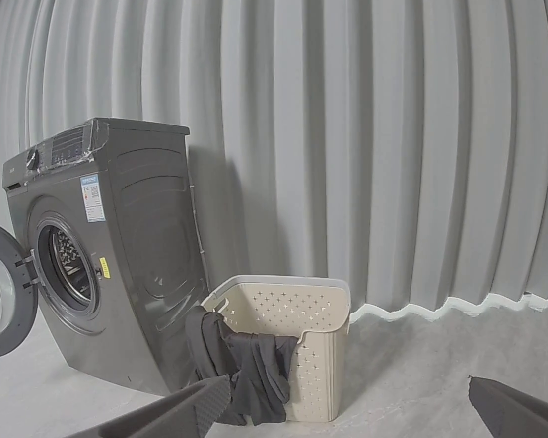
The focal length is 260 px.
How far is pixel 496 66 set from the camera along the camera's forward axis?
70.4 centimetres

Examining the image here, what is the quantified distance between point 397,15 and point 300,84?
1.536ft

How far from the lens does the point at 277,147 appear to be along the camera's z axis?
109.3cm

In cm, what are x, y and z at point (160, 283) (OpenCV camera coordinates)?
(-36.2, 19.2, 78.6)

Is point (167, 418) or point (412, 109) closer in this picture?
point (167, 418)

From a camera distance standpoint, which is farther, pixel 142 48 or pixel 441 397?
pixel 142 48

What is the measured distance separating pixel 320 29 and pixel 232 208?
822mm

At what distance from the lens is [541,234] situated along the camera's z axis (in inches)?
31.21

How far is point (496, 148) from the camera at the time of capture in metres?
0.778

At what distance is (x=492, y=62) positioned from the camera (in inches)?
28.01

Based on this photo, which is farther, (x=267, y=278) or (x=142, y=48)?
(x=142, y=48)

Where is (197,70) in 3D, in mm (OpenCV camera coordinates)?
(-339, -615, 1025)

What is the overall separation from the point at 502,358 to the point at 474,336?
6.40 inches

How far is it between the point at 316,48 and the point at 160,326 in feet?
3.646

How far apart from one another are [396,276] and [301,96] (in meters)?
0.839

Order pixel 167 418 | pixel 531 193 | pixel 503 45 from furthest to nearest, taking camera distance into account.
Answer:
pixel 531 193, pixel 503 45, pixel 167 418

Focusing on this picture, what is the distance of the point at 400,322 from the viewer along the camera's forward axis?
0.991m

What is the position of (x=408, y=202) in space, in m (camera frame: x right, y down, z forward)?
(0.531, -0.078, 0.936)

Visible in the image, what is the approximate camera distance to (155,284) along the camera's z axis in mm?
764

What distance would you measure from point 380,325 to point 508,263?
0.707 meters

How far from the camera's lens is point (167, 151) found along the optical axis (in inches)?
33.39

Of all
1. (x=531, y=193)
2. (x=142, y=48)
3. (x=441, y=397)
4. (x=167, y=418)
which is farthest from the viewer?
(x=142, y=48)

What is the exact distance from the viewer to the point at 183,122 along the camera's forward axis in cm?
110.3
